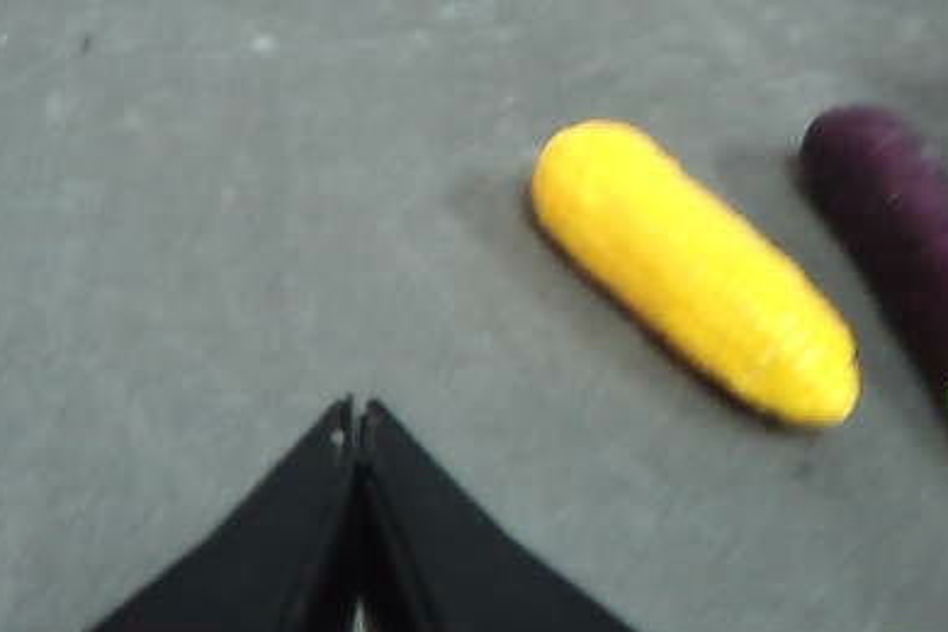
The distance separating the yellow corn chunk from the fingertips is 23.1 cm.
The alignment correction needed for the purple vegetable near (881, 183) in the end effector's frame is 18.4 cm right and 5.4 cm down.
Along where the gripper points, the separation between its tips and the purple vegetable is 25.3 cm.
